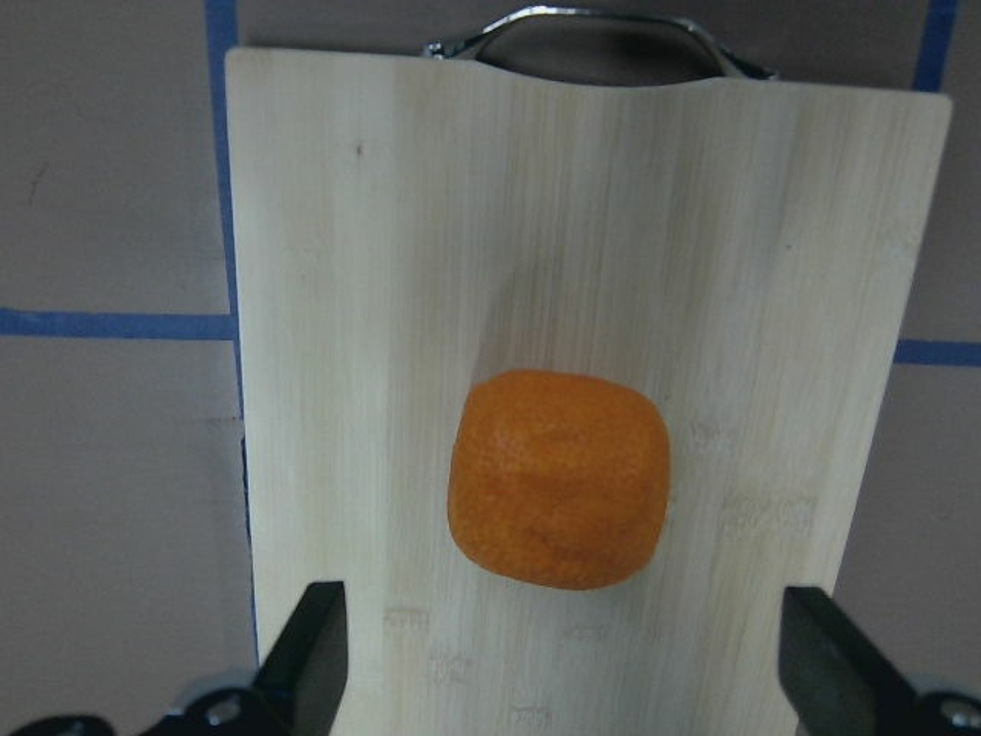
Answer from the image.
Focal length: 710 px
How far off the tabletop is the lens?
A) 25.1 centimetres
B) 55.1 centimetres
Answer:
A)
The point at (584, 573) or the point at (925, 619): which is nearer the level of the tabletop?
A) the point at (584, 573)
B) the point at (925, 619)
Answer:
B)
